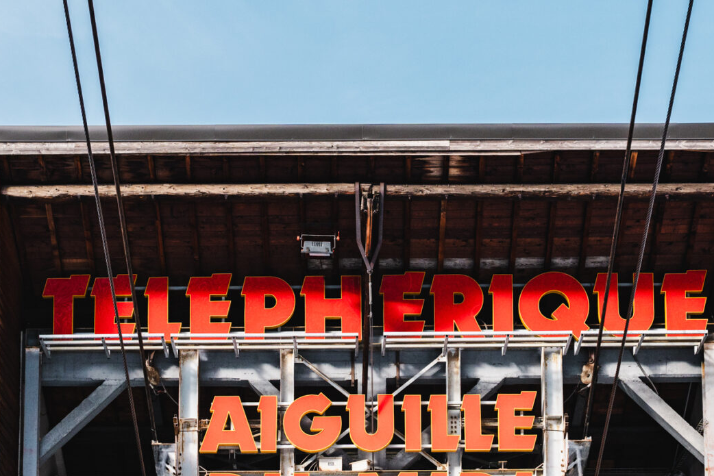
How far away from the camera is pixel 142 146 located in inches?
1045

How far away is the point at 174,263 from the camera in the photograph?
28.7 meters

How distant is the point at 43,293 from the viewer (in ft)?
94.8

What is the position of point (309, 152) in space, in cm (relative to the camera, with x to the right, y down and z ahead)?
(-68, -122, 2682)

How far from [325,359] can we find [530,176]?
430cm

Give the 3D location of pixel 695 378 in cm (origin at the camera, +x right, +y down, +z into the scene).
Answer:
(514, 214, 2836)

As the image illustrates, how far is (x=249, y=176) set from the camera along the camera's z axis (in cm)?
2733

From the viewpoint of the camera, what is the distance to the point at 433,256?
94.2 feet

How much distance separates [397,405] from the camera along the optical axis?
93.6 ft

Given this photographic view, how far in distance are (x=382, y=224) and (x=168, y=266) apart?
139 inches

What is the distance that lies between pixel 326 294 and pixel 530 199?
11.9ft

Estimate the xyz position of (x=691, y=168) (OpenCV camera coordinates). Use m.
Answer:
(4.85, -1.00, 27.09)

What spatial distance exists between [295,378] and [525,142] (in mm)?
5163

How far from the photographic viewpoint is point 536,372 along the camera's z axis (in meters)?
28.5

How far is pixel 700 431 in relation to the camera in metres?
29.3

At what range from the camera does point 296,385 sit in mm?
29263

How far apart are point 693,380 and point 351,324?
529 cm

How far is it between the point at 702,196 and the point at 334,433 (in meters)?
6.45
